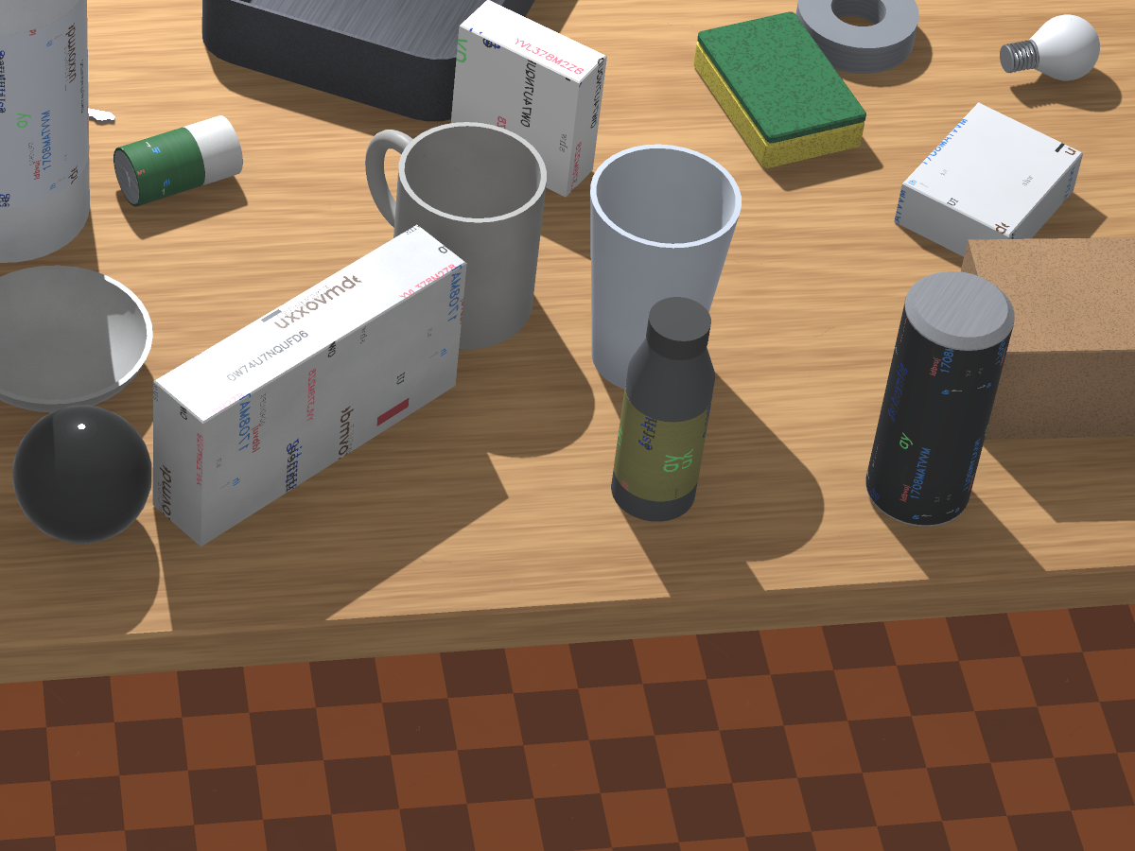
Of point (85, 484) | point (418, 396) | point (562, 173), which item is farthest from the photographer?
point (562, 173)

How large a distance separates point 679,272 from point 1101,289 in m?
0.227

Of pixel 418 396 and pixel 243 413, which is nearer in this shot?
pixel 243 413

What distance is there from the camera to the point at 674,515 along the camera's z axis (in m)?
1.733

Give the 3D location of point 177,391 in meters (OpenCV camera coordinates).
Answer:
(-0.184, -0.016, 1.642)

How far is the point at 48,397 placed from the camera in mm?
1748

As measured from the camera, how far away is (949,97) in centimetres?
197.7

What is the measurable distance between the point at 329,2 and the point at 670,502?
424 millimetres

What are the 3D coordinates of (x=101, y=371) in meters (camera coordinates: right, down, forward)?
(-0.236, -0.028, 1.764)

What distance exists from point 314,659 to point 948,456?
32.5cm

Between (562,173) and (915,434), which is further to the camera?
(562,173)

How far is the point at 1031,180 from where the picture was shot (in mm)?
1889

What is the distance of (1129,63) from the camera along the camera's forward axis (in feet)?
6.600

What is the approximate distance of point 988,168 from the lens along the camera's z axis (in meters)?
1.893

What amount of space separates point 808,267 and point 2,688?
824 millimetres

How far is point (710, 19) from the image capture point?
2.006m

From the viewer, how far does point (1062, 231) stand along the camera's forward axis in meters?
1.907
